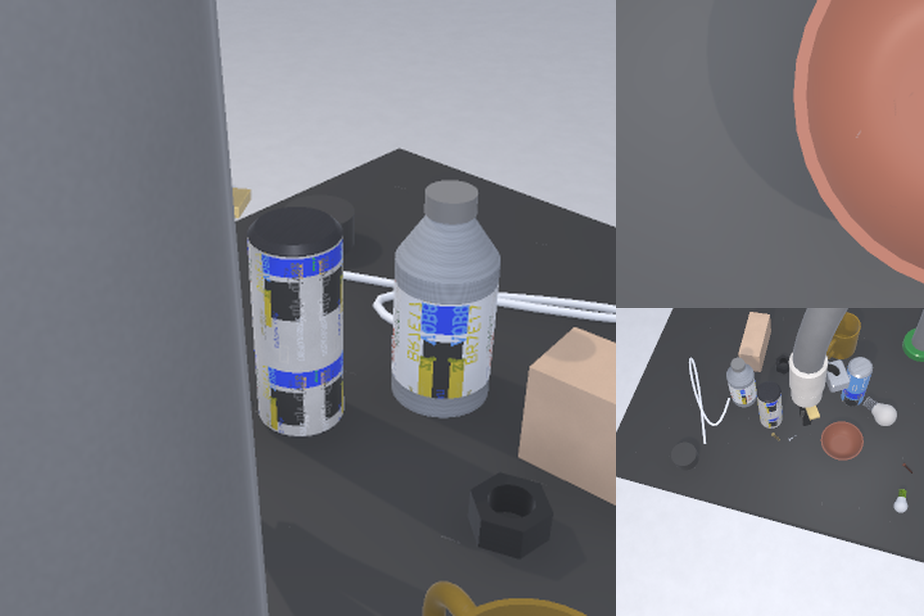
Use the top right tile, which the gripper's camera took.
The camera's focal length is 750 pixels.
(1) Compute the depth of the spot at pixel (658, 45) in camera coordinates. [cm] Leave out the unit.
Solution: 20.6
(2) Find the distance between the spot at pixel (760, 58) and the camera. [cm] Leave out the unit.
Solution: 20.7
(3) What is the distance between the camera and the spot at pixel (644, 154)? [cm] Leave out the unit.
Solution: 20.6
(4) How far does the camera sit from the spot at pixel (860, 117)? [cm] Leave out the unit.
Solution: 20.0
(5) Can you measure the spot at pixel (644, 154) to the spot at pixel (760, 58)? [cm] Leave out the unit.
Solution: 4.1
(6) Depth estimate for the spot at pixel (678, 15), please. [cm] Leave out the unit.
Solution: 20.6
